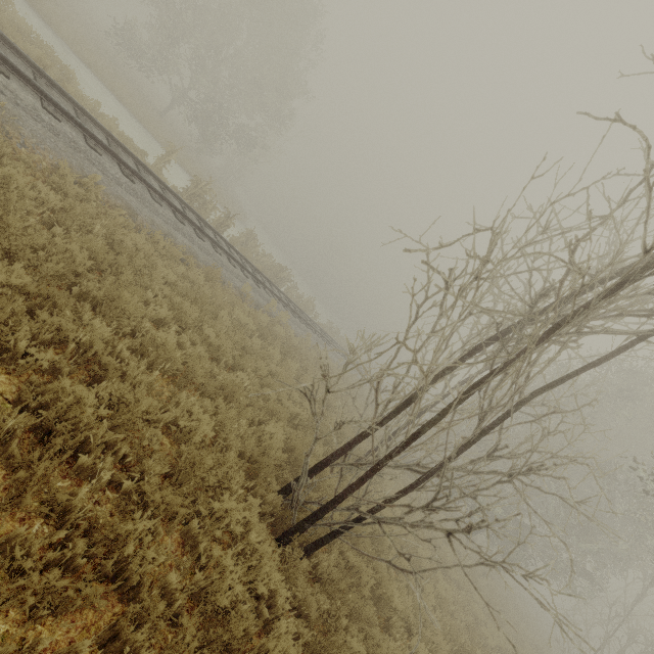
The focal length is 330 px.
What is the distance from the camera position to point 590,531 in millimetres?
17562

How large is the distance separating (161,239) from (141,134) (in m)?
16.4

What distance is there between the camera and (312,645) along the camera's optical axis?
4395 millimetres

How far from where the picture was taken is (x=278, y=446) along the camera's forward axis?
654 cm

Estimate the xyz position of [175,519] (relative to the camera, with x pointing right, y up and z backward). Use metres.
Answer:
(-1.92, -2.44, -4.14)

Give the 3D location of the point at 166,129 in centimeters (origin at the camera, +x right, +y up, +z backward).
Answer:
(-1340, 1647, -2723)

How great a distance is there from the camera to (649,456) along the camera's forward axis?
2133cm

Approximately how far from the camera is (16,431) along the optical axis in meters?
3.03

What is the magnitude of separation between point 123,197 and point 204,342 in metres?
4.41

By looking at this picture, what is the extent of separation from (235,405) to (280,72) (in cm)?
3208

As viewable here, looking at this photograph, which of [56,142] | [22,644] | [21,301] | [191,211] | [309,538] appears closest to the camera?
[22,644]

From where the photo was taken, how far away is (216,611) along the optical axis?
3.74m

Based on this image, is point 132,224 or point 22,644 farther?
point 132,224

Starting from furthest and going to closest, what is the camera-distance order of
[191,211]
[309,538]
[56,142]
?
1. [191,211]
2. [56,142]
3. [309,538]

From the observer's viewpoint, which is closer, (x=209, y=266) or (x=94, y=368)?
(x=94, y=368)

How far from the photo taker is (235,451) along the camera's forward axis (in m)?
5.61

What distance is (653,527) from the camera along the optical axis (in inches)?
637

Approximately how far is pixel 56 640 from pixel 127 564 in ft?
2.06

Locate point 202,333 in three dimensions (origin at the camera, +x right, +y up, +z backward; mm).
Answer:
(-3005, -161, -7914)

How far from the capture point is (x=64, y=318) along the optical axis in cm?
392

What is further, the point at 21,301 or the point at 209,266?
the point at 209,266

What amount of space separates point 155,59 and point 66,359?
3071 centimetres

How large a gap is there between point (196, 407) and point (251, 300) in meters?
8.55
